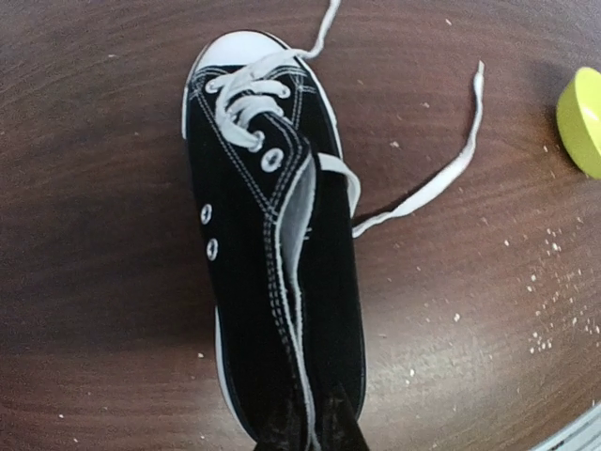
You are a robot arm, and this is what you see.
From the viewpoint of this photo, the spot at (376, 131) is 0.215m away.
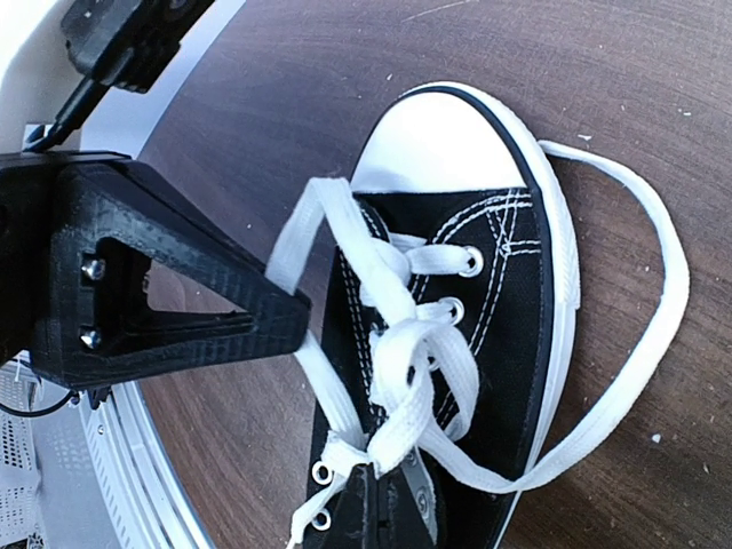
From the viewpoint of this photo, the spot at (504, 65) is 0.167m away.
